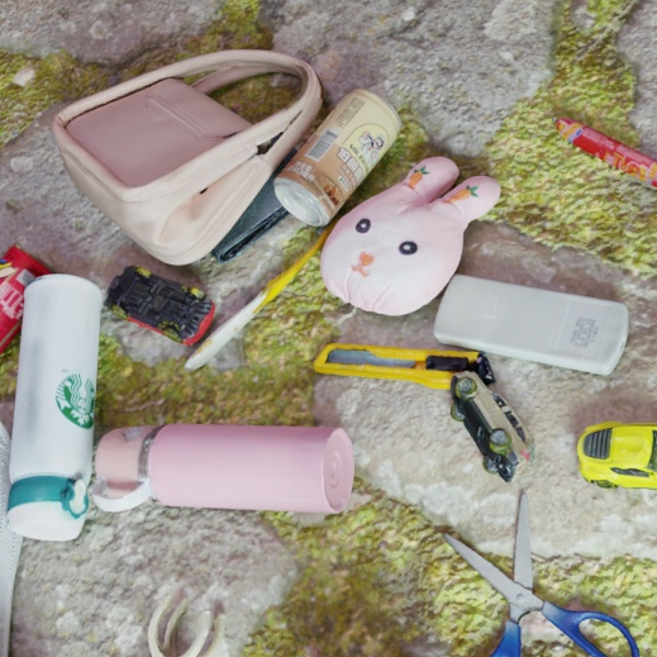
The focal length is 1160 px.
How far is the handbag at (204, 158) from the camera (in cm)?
103.9
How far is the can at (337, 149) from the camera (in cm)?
99.5
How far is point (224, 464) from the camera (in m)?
0.862
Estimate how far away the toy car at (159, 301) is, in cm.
100.8
